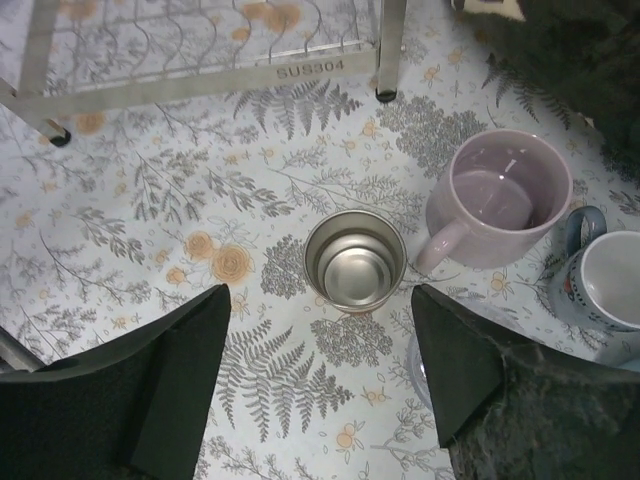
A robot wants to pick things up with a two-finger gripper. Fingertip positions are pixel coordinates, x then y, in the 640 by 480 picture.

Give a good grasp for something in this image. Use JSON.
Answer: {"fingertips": [[484, 276], [493, 214]]}

